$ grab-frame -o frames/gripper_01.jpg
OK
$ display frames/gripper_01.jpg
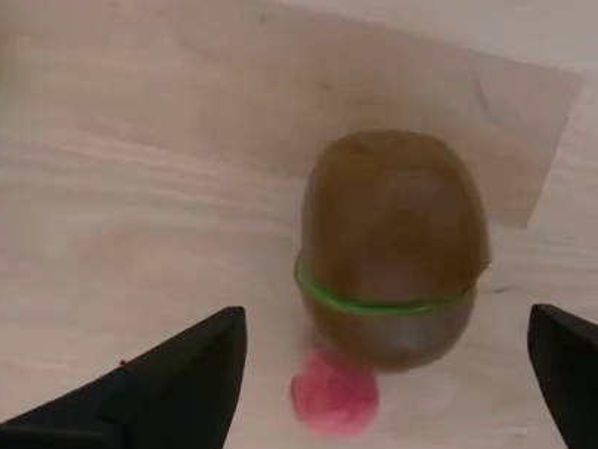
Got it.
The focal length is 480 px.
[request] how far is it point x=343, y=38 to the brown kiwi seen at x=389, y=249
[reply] 64 mm.
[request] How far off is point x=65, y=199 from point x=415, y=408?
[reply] 143 mm.
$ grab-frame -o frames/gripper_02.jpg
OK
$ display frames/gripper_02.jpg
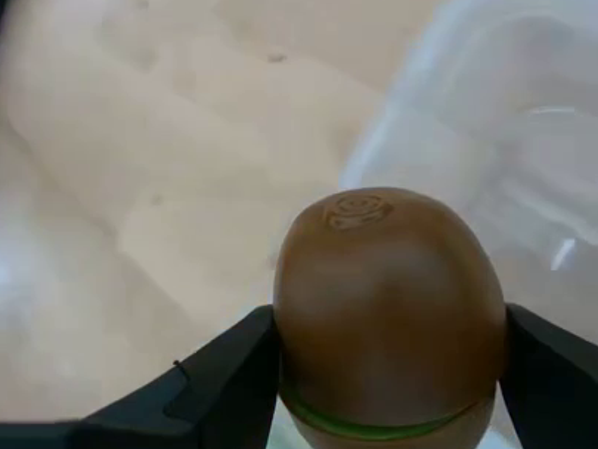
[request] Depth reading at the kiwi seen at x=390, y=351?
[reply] 78 mm.
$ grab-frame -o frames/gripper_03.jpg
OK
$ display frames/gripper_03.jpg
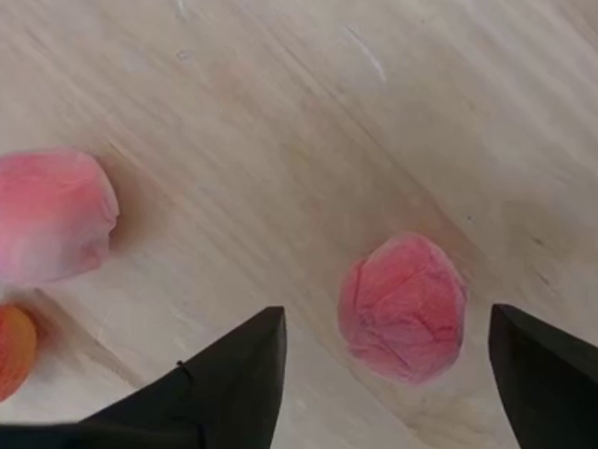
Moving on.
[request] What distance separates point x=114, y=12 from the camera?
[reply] 115 mm.
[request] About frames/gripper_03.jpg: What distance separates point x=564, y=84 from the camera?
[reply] 98 mm.
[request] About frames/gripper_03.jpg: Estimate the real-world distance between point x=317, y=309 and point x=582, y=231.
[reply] 66 mm.
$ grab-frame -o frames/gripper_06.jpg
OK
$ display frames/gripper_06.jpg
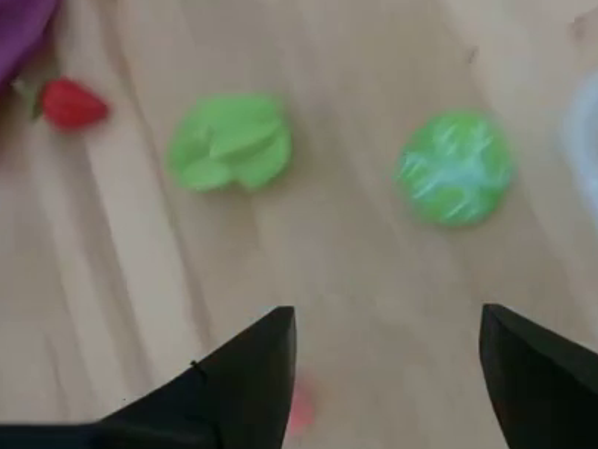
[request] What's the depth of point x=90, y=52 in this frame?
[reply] 327 mm.
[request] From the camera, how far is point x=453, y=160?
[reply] 195 mm.
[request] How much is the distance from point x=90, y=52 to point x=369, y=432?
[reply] 291 mm.
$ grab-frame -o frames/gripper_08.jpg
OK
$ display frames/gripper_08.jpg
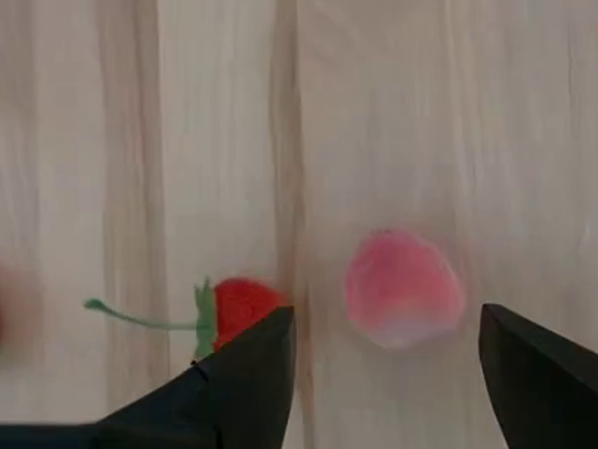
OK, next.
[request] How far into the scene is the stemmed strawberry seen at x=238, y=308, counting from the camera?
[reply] 142 mm.
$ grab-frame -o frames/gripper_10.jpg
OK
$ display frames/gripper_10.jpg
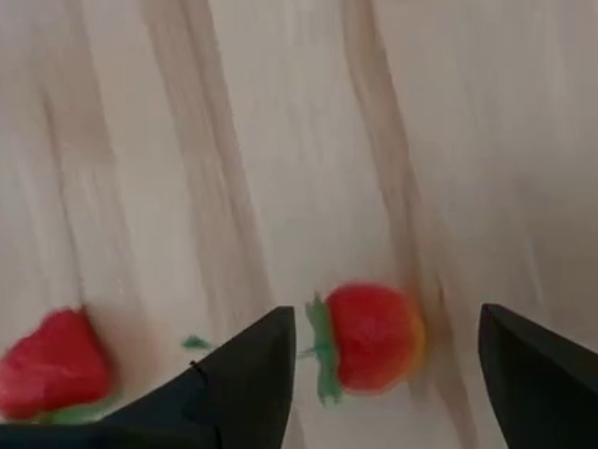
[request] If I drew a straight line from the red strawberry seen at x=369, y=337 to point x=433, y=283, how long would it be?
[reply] 22 mm.
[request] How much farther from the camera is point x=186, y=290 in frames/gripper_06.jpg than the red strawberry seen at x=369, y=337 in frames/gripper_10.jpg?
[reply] 181 mm.
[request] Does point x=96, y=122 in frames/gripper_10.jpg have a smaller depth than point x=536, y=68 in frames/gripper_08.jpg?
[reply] No.
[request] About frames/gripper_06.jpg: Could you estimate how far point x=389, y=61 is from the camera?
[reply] 252 mm.
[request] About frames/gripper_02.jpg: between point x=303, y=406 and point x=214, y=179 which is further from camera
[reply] Point x=214, y=179.
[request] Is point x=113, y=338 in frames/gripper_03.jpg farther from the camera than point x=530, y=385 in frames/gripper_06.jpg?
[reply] Yes.
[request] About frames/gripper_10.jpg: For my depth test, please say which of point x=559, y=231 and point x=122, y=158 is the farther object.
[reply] Point x=122, y=158.
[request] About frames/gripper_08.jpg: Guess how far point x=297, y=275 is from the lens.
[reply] 153 mm.
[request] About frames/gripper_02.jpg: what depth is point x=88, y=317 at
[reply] 292 mm.
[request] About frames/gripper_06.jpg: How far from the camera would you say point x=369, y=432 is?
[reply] 239 mm.
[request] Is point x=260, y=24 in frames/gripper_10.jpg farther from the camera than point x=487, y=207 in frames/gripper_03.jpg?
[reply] Yes.
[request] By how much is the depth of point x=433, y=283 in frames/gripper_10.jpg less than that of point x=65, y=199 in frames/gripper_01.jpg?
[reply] 46 mm.
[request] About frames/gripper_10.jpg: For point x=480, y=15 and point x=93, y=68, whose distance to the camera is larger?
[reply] Point x=93, y=68.
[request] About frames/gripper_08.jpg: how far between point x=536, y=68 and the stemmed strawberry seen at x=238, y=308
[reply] 114 mm.
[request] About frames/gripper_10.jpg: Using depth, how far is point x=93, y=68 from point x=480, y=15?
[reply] 121 mm.
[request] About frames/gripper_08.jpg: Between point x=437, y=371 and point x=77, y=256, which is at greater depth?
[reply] Point x=77, y=256.
